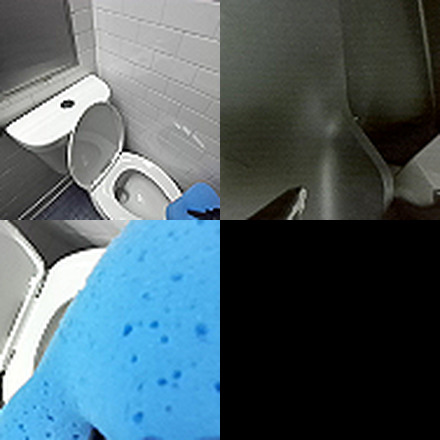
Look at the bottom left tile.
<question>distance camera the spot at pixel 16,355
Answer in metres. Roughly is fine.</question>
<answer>About 0.48 m.</answer>
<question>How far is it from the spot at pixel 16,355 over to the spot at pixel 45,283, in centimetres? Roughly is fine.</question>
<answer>Roughly 17 cm in a straight line.</answer>
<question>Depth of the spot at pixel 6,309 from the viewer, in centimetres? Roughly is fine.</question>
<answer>Roughly 48 cm from the viewpoint.</answer>
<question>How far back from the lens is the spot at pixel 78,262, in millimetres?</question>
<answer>About 430 mm.</answer>
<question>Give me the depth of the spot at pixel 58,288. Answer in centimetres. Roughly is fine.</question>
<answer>Depth: 46 cm.</answer>
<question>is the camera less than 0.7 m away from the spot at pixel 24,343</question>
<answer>yes</answer>
